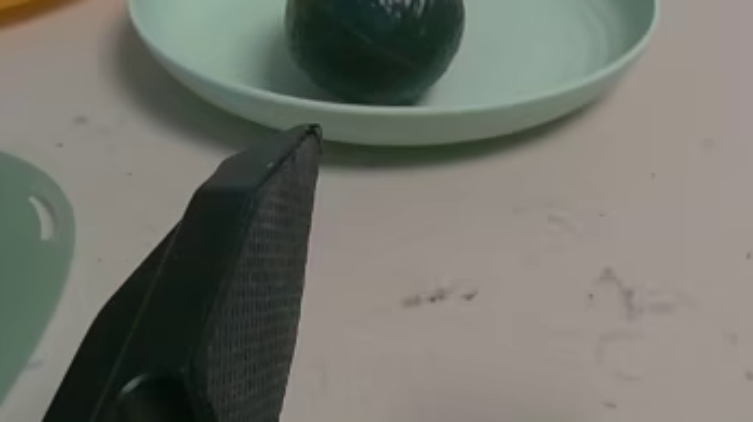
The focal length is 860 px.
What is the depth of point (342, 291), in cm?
20.8
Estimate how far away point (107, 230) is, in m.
0.219
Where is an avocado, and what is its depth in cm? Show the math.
Position in the image: (373, 14)
Opposite edges: (284, 17), (464, 17)
Apparent size = 464 - 284 = 180 px
Actual size ≈ 5.4 cm
Distance = focal length * actual size / apparent size = 860 * 5.4 / 180 = 25.8 cm
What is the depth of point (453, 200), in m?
0.241
